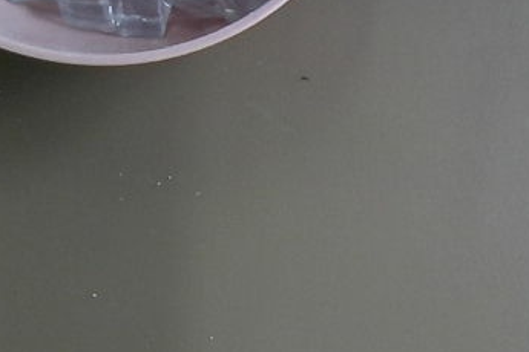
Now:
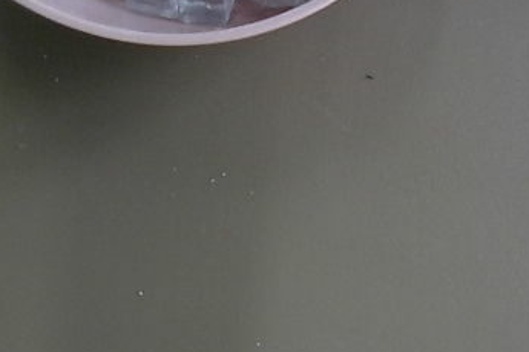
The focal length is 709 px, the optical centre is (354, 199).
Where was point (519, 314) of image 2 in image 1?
[455, 295]
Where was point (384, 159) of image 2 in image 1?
[322, 156]
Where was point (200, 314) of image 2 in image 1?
[153, 312]
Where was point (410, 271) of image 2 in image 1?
[352, 261]
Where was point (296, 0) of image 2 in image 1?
[229, 13]
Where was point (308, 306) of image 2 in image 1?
[257, 299]
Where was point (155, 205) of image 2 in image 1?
[103, 210]
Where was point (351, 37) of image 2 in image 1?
[286, 41]
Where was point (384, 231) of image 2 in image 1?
[326, 225]
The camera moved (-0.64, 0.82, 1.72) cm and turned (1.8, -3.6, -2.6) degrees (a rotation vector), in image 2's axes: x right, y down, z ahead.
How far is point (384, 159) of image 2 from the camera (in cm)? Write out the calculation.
Same point in image 1: (322, 156)
Lens distortion: small
With the camera's turn undone = (322, 156) rotated by (-1.8, 3.6, 2.6) degrees = (368, 178)
Disparity in y = 178 - 159 = 19 px
Pixels from centre = 178 - 199 = -21 px
Depth = (focal length * move down - pixels from centre * move ahead) / disparity = (709 * 0.82 - (-21) * 1.72) / 19 = (581.38 - (-36.12)) / 19 = 617.5 / 19 = 32.5 cm
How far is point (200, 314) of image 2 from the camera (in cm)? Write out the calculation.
Same point in image 1: (153, 312)
Lens distortion: small
With the camera's turn undone = (153, 312) rotated by (-1.8, 3.6, 2.6) degrees = (194, 325)
Disparity in y = 325 - 314 = 11 px
Pixels from centre = 325 - 199 = 126 px
Depth = (focal length * move down - pixels from centre * move ahead) / disparity = (709 * 0.82 - 126 * 1.72) / 11 = (581.38 - 216.72) / 11 = 364.66 / 11 = 33.2 cm
